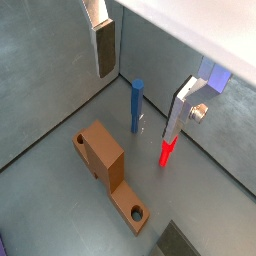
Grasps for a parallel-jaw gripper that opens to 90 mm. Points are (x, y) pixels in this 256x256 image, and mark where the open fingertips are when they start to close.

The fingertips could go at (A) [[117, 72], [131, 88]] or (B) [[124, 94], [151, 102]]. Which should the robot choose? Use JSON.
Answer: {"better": "B", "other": "misses"}

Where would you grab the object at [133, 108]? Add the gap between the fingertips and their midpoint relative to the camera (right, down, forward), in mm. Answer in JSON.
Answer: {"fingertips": [[125, 99], [147, 101]], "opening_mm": 43, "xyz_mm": [23, -42, 305]}

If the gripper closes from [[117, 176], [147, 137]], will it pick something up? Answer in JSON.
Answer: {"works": false, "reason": "finger_hits_object"}

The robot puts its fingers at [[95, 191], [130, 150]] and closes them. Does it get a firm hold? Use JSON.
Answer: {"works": true}

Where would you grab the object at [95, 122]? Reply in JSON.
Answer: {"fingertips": [[77, 171], [131, 147]]}

